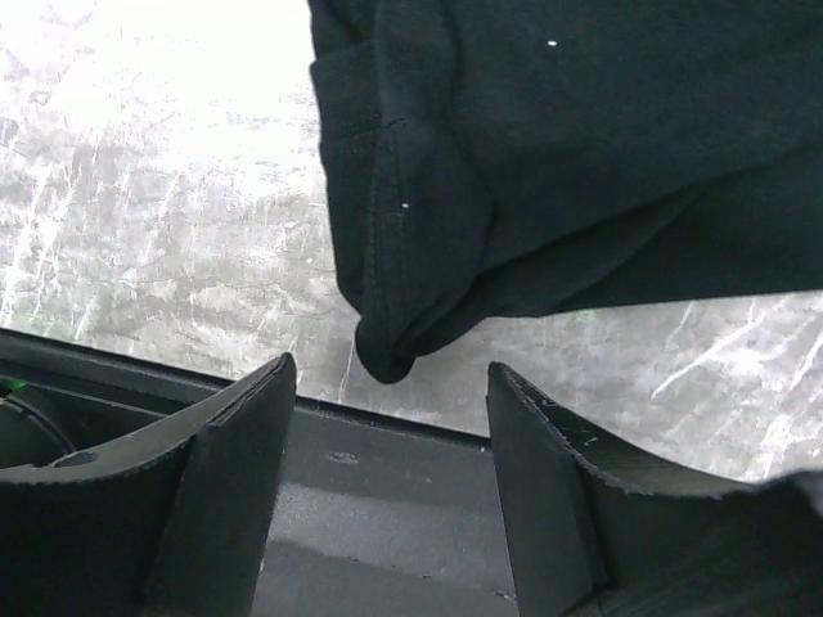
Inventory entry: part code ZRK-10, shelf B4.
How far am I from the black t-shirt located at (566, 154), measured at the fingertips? roughly 80 mm
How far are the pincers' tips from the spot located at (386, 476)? roughly 60 mm
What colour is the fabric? Black
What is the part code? The part code is ZRK-10.
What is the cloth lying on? The cloth is lying on a pale, scratched and marked surface.
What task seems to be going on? The gripper seems to be about to grasp or handle a piece of cloth, perhaps to fold it.
